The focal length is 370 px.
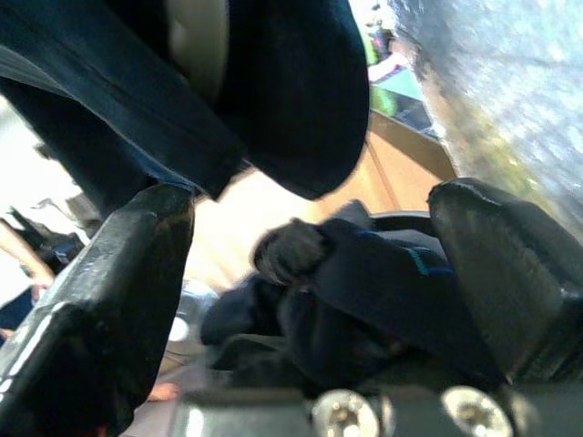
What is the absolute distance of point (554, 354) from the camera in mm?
62

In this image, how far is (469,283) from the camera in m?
0.09

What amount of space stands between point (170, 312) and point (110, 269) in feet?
0.07

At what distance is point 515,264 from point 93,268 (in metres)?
0.07

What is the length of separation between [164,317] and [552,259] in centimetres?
7.1

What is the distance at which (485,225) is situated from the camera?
7.7cm

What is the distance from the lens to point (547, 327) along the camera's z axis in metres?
0.06

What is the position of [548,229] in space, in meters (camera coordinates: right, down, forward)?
(0.046, 0.003, 0.066)

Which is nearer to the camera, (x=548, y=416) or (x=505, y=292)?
(x=548, y=416)

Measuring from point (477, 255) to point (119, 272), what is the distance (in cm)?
7.2

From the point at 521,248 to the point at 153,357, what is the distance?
2.78 inches

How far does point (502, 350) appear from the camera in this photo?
0.242 ft

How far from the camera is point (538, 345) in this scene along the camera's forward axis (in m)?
0.06

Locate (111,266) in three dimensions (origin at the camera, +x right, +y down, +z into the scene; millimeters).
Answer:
(-29, 8, 60)

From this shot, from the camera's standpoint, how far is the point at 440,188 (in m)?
0.10

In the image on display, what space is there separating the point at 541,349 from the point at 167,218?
0.235ft

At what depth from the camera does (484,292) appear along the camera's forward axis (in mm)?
79

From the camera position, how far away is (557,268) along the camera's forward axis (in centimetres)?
6.0

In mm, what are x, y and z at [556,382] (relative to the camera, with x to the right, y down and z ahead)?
(47, 30, 66)
